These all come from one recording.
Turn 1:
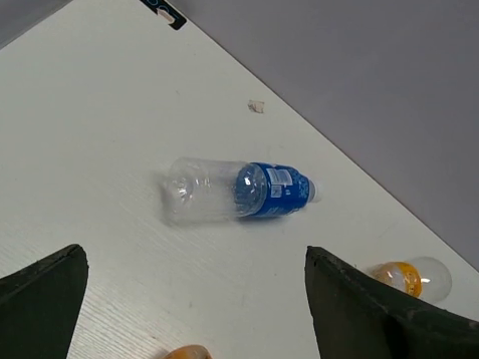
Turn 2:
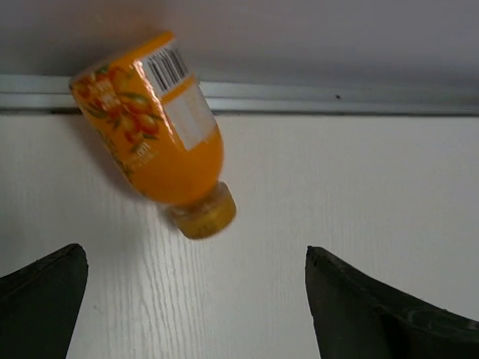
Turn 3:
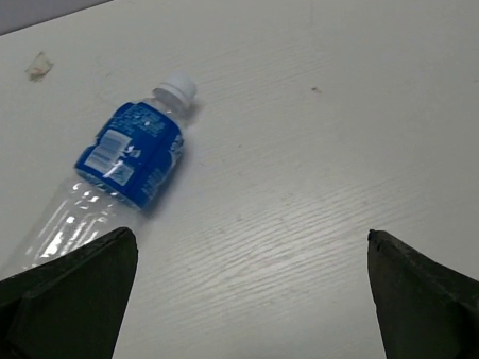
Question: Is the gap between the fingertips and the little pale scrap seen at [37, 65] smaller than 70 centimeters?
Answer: Yep.

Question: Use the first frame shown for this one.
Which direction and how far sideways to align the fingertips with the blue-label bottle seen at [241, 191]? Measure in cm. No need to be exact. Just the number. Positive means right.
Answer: 4

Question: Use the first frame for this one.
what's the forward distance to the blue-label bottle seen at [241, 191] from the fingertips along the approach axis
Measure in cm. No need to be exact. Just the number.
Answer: 23

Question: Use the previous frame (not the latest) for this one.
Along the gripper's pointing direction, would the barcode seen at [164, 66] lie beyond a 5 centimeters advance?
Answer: Yep.

